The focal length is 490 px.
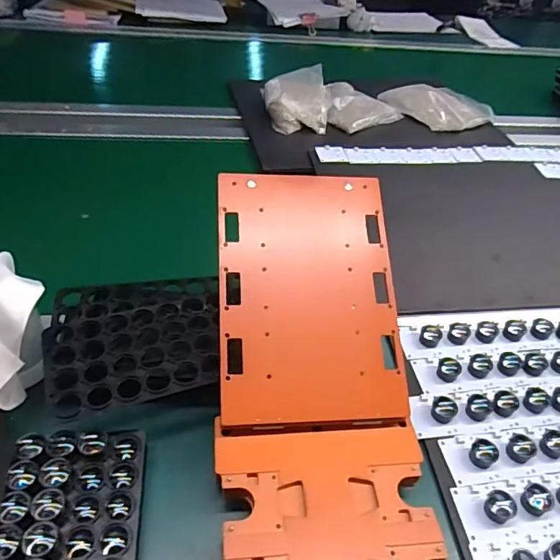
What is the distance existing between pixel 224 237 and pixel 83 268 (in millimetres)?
682

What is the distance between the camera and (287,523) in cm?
35.5

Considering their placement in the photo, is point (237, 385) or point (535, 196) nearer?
point (237, 385)

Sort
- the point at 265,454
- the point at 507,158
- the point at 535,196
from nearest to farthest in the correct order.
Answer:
the point at 265,454, the point at 535,196, the point at 507,158

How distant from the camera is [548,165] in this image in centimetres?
83.7

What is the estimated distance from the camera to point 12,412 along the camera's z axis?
0.414m

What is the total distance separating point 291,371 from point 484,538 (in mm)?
200

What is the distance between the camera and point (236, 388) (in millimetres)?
400

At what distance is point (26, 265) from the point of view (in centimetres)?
97.2

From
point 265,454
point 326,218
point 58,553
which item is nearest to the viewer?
point 58,553

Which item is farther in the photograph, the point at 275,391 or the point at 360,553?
the point at 275,391

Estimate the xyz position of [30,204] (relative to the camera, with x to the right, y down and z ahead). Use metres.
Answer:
(-0.476, -0.145, 0.927)

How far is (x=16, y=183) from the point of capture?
896mm

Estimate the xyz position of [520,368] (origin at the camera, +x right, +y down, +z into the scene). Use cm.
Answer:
(24.9, 9.2, 50.3)

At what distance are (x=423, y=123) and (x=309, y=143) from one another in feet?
0.749

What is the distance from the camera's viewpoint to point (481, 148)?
2.763 ft

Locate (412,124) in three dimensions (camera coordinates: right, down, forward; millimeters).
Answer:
(240, -282, 884)

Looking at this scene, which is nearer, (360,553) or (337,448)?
(360,553)

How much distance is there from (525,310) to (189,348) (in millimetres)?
404

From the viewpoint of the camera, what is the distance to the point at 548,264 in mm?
647

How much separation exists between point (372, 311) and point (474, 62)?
121.4 centimetres

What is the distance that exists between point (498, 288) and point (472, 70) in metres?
1.001

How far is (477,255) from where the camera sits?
0.665 m
